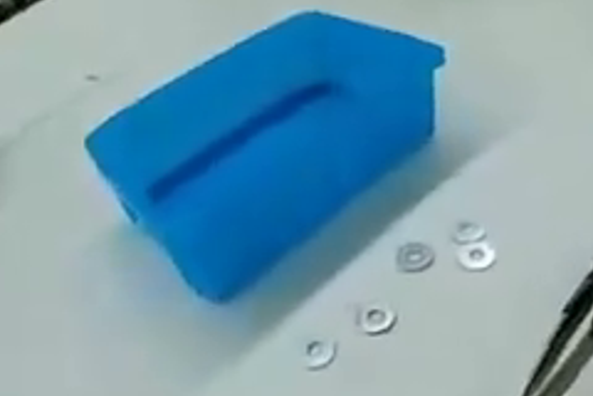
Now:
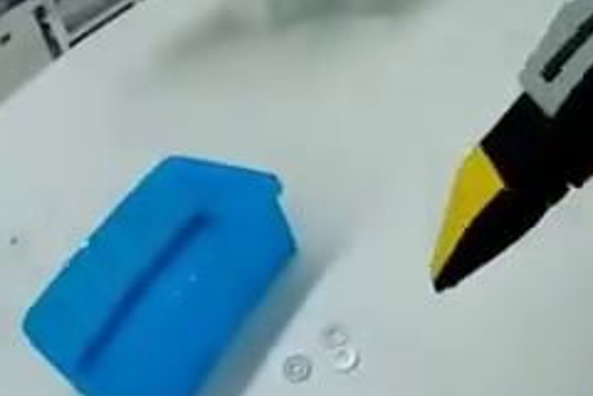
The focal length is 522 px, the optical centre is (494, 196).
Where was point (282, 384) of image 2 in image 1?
[392, 273]
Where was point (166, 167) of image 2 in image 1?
[299, 20]
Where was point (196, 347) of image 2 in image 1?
[300, 204]
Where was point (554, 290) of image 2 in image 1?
out of view
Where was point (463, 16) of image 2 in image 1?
out of view
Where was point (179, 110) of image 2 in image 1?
out of view
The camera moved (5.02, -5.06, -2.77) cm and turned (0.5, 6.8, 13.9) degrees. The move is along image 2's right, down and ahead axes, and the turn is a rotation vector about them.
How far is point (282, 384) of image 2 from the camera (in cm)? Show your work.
Match in image 1: (392, 273)
Lens distortion: too large to triangulate
Depth by eye ≈ 24.3 cm
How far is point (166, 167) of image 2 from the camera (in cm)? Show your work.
Match in image 1: (299, 20)
Lens distortion: too large to triangulate
Depth by eye ≈ 31.3 cm
